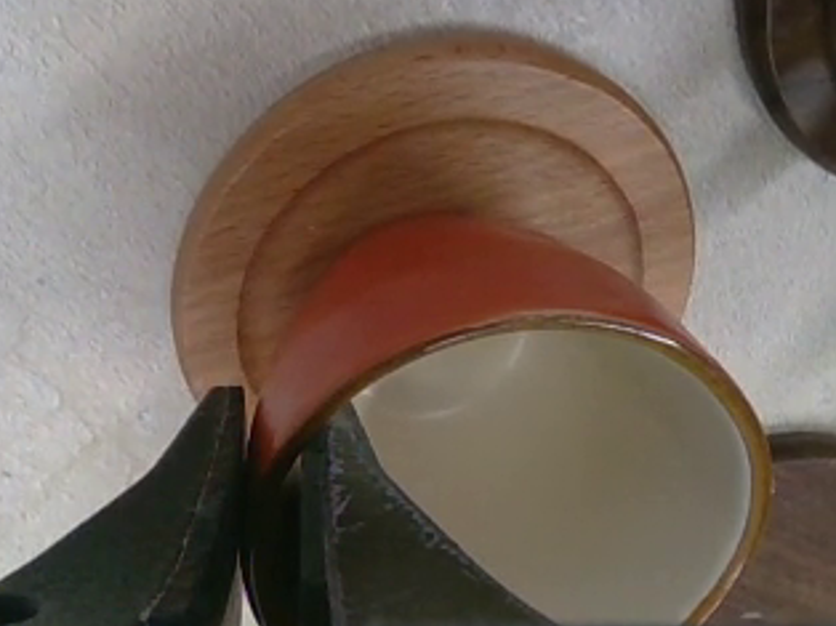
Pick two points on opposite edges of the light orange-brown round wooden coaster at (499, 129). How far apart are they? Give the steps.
True span ≈ 8.0 cm
Opposite edges: (181, 242), (671, 152)
Span in the image = √((671 - 181)² + (242 - 152)²) = 498 px
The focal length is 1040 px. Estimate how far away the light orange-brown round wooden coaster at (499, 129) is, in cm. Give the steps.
Depth = focal length · true span / span in the image = 1040 · 8.0 / 498 = 16.7 cm
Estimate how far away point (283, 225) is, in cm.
16.2
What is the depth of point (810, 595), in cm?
23.0
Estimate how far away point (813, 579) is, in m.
0.228
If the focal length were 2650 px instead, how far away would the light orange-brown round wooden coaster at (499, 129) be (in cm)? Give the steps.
Depth = focal length · true span / span in the image = 2650 · 8.0 / 498 = 42.6 cm
